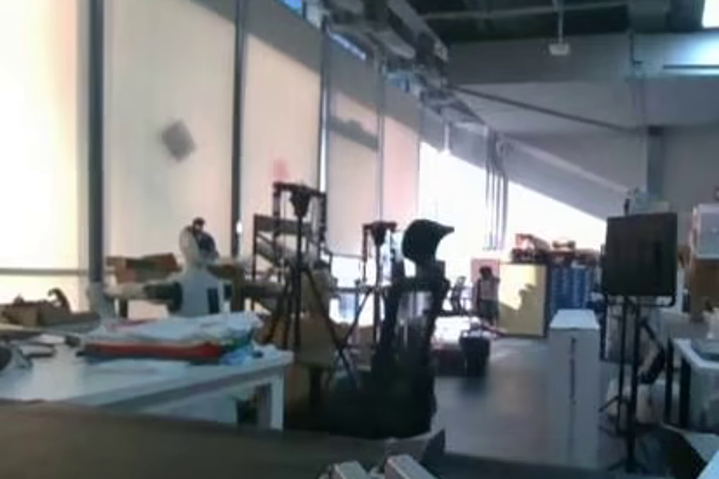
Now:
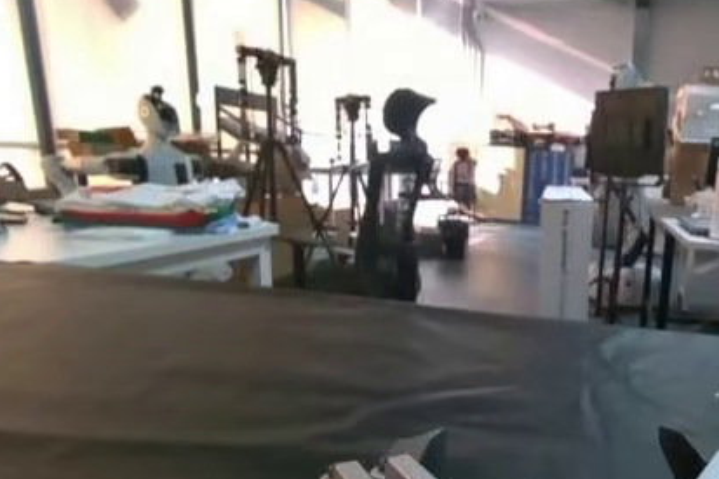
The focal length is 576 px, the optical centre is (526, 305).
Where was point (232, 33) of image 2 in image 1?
[274, 166]
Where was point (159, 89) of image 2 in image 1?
[200, 221]
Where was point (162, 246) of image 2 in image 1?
[176, 379]
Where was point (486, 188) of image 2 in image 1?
[508, 304]
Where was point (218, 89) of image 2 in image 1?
[257, 217]
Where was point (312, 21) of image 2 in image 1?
[348, 155]
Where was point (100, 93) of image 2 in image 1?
[149, 223]
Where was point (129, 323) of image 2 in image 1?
[118, 472]
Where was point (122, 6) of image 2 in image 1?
[180, 148]
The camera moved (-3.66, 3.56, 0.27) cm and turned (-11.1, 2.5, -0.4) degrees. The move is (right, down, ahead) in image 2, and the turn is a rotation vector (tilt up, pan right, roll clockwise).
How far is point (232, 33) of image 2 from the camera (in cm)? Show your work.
Match in image 1: (274, 166)
Lens distortion: small
Without the rotation = (274, 166) rotated by (11.1, -2.5, 0.4) degrees = (226, 34)
Parallax in x = 226 - 232 = -6 px, too small to triangulate
Depth by eye ≈ 508.2 cm
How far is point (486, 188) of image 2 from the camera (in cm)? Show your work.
Match in image 1: (508, 304)
Lens distortion: small
Without the rotation = (508, 304) rotated by (11.1, -2.5, 0.4) degrees = (483, 191)
Parallax in x = 483 - 486 = -3 px, too small to triangulate
Depth by eye ≈ 676.5 cm
